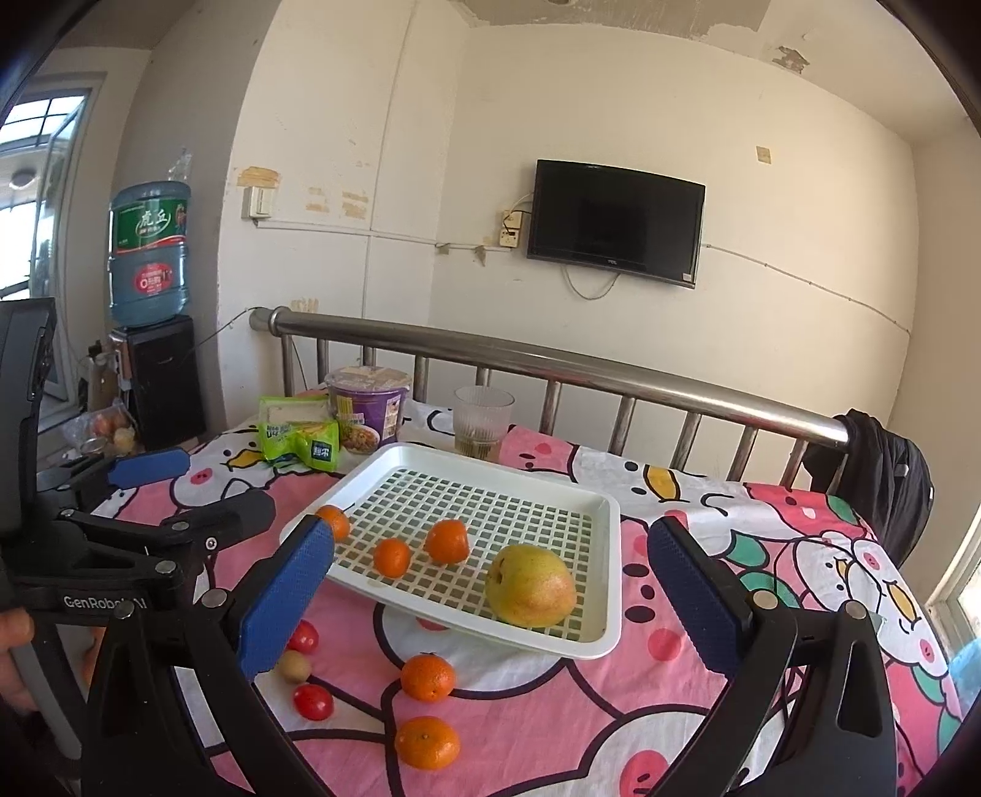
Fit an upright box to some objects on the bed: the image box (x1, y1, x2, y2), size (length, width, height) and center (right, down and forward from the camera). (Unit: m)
brown round fruit: [400, 654, 456, 702]; [0.035, 0.027, 0.035]; [-0.044, 0.203, 0.210] m

